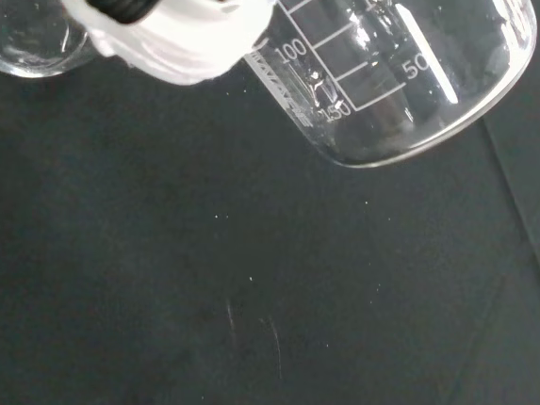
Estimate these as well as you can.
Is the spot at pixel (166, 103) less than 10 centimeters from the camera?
No.
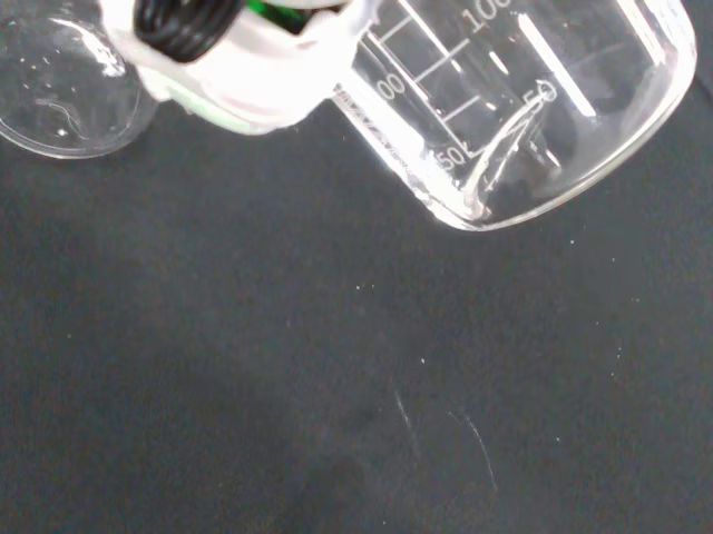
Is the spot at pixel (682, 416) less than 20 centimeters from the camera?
No.
